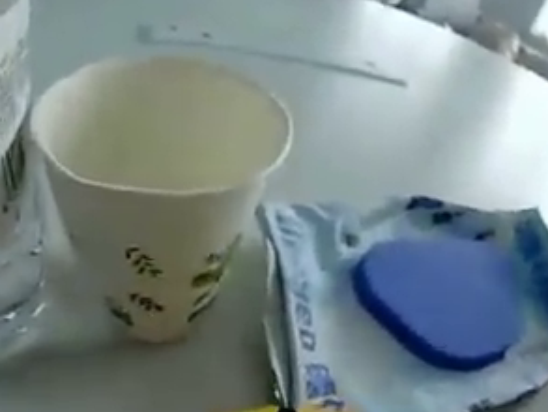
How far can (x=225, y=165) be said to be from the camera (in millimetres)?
126

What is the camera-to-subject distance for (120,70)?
11.4 cm

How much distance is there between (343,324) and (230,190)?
0.096 m

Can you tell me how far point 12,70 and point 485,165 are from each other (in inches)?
14.92

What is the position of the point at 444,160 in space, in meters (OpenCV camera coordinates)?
(0.146, -0.042, 0.320)

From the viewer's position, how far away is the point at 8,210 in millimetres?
79

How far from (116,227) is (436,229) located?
192 mm

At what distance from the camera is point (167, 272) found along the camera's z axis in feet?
0.327

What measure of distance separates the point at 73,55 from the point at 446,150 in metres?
0.335

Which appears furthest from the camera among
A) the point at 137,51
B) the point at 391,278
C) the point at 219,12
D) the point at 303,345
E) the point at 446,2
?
the point at 446,2

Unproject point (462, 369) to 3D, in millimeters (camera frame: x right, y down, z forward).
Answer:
(85, 72, 153)

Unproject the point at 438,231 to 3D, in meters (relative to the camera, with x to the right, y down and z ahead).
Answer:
(0.098, 0.014, 0.222)

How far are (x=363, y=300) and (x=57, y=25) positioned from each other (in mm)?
385

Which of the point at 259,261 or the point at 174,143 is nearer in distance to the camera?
the point at 174,143

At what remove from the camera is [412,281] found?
0.585 feet

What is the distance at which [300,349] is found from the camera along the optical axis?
13.8cm

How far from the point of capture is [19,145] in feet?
0.266

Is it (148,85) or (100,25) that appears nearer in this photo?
(148,85)

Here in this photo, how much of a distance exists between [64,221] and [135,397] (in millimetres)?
67

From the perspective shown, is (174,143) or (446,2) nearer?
(174,143)

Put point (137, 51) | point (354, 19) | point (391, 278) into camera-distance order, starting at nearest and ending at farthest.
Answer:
point (391, 278) < point (137, 51) < point (354, 19)

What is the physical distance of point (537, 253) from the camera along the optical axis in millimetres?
214

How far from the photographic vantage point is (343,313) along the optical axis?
0.529 ft
